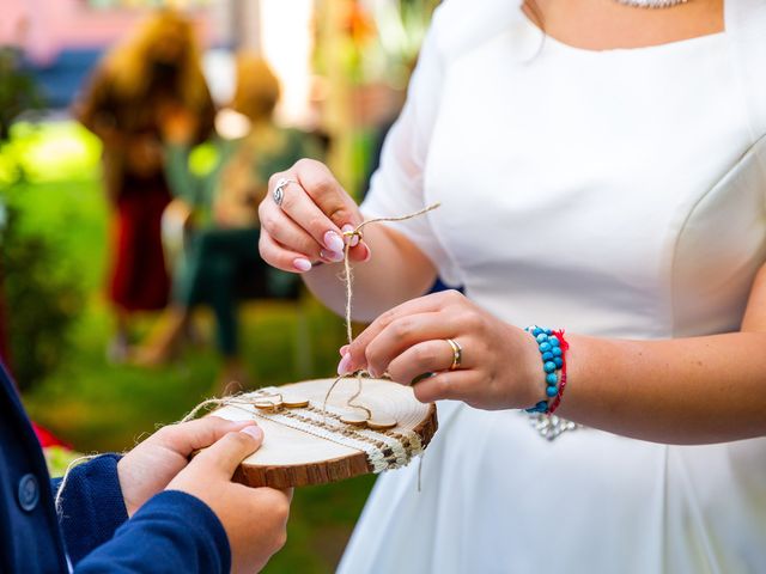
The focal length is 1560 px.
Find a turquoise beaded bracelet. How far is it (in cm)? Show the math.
Location: (547, 364)
Endpoints: (547, 329), (548, 411)
Size in pixels = sqrt((548 - 547)^2 + (411 - 329)^2) = 82 px
True size: about 6.3 cm
Distance = focal length * true size / size in pixels = 1560 * 6.3 / 82 = 119.9 cm
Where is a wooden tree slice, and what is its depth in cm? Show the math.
Location: (316, 451)
Endpoints: (237, 470), (433, 405)
Size in pixels = sqrt((433 - 237)^2 + (470 - 405)^2) = 206 px
True size: about 15.9 cm
Distance = focal length * true size / size in pixels = 1560 * 15.9 / 206 = 120.4 cm
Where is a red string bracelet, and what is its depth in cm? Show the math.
Location: (563, 380)
Endpoints: (554, 411), (563, 329)
Size in pixels = sqrt((563 - 554)^2 + (411 - 329)^2) = 82 px
True size: about 6.4 cm
Distance = focal length * true size / size in pixels = 1560 * 6.4 / 82 = 121.8 cm
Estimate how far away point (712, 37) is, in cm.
130.3
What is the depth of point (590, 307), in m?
1.346
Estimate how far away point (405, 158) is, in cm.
152.7
